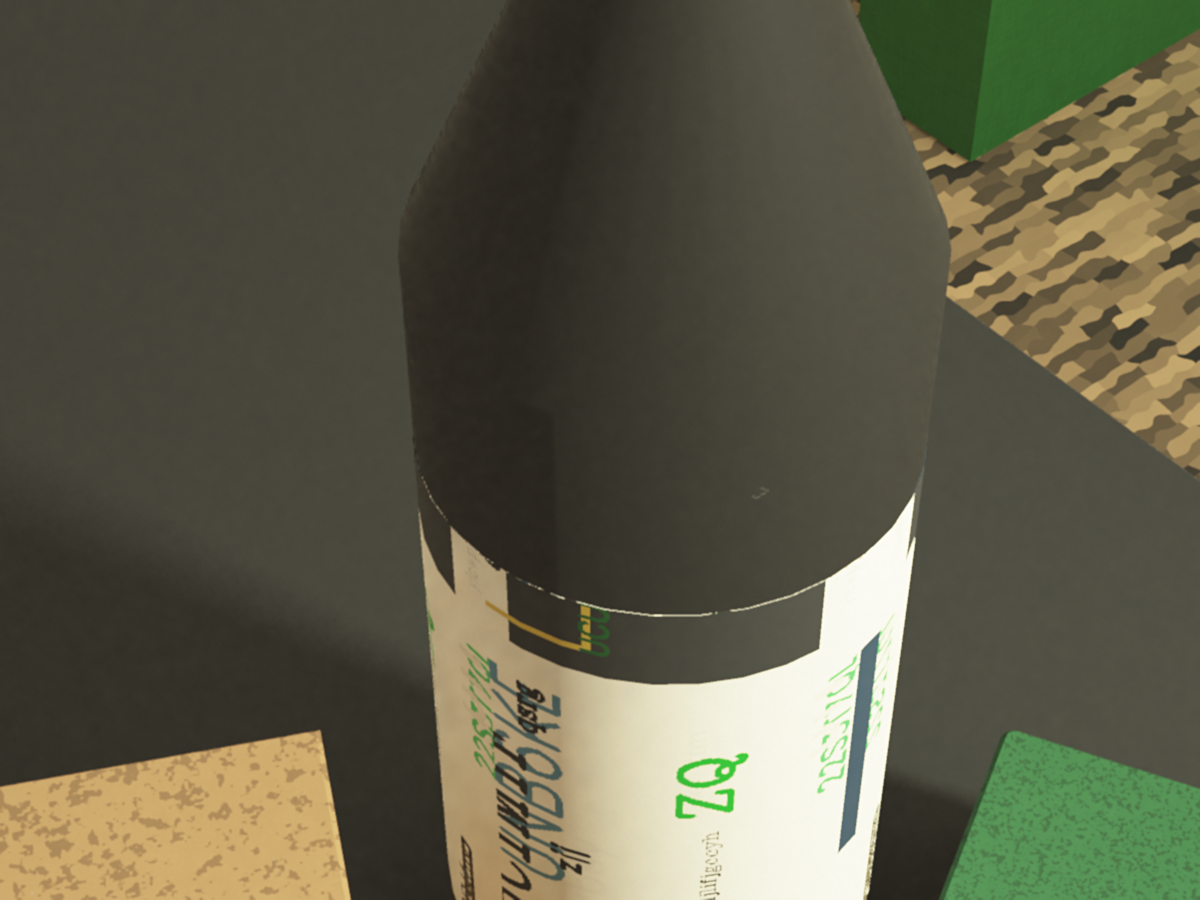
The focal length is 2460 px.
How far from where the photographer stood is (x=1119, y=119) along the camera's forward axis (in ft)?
5.942

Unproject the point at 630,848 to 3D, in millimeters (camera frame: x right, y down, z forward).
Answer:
(5, 61, 379)

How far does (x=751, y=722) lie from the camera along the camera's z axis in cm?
35.8

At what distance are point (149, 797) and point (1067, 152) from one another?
148.9cm

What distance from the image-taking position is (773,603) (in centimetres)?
34.0

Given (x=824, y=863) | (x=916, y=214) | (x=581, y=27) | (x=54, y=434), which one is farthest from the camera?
(x=54, y=434)

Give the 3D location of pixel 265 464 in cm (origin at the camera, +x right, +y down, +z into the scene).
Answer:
(-7.7, 0.3, 56.6)

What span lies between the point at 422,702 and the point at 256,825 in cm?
14.3

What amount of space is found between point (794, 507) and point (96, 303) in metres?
0.318

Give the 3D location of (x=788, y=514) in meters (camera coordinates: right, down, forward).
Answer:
(0.025, 0.009, 0.328)

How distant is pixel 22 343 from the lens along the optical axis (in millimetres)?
594

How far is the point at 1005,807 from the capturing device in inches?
17.98

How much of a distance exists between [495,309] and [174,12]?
0.401 metres

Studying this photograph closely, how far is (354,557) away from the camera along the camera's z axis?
54.6 cm

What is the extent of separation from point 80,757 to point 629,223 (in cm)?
25.1

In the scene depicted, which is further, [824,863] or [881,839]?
[881,839]

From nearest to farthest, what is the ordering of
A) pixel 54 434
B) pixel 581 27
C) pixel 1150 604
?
pixel 581 27, pixel 1150 604, pixel 54 434

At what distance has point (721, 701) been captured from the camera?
35.3 centimetres

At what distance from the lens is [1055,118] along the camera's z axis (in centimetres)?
181.2

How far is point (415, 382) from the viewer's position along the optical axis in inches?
13.47

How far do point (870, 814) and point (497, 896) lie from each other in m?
0.063

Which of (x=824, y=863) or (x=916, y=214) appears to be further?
(x=824, y=863)
